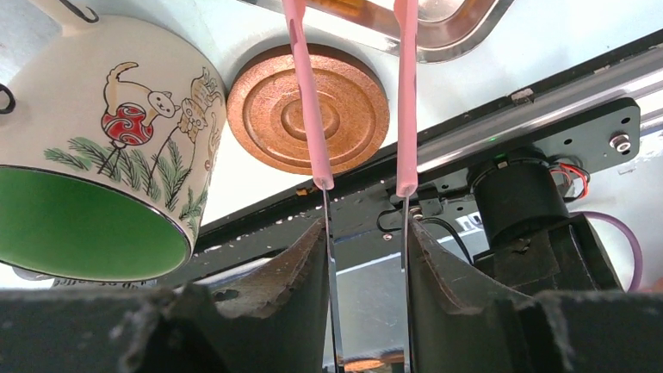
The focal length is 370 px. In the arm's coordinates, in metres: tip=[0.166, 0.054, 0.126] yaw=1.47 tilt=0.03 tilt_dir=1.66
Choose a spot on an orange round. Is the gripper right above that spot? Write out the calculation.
Orange round: pixel (264, 102)
Where the gripper would land: (360, 64)
Gap right in the image ≈ -0.062 m
Gap up in the image ≈ -0.023 m
Image right, in the arm's axes = (cos(yaw), sin(yaw)) = (cos(1.47), sin(1.47)) = (0.101, 0.995)
Image up, in the arm's axes = (-sin(yaw), cos(yaw)) = (-0.995, 0.101)
Move = gap right · image right + gap up · image up = -0.062 · (0.101, 0.995) + (-0.023) · (-0.995, 0.101) = (0.017, -0.064) m
New position = tip + move = (0.166, 0.054) + (0.017, -0.064) = (0.183, -0.010) m
Length of the move = √(0.017² + (-0.064)²) = 0.066 m
Lined up (within 0.02 m)? 0.066 ≥ 0.02, so no
